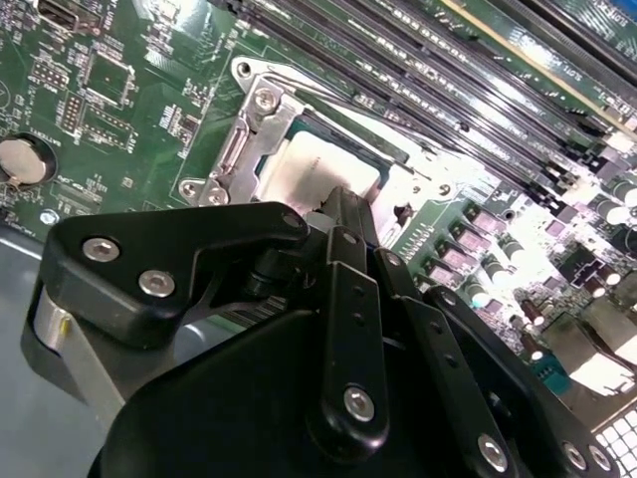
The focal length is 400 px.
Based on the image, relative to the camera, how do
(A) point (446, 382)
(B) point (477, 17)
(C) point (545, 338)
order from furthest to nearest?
(C) point (545, 338) > (B) point (477, 17) > (A) point (446, 382)

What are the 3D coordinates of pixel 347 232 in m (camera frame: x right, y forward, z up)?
(0.010, 0.131, 0.001)

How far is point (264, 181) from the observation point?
162mm

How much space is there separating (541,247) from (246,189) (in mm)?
135

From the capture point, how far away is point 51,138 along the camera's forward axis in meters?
0.166

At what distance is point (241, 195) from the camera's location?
6.55 inches

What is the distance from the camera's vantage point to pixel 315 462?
0.060m

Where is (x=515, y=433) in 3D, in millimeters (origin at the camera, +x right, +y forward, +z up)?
(46, 92, -46)

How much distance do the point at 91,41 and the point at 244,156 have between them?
7.1 cm

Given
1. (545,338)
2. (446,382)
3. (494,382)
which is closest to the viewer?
(446,382)

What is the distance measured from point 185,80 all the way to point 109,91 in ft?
0.104

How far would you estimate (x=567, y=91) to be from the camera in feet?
0.440

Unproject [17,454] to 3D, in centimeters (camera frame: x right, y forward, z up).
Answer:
(-18.9, 24.6, -13.8)

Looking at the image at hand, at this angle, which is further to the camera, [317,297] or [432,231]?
[432,231]

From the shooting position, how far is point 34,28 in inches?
5.78

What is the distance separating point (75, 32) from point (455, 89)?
14.5 cm

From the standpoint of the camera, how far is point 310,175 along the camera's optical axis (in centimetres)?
15.9

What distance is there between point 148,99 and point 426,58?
4.27 inches

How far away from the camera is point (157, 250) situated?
3.18 inches

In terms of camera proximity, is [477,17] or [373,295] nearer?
[373,295]

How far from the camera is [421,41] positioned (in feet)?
0.458

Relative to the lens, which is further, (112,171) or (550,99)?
(112,171)

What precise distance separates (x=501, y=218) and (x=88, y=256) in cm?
16.0
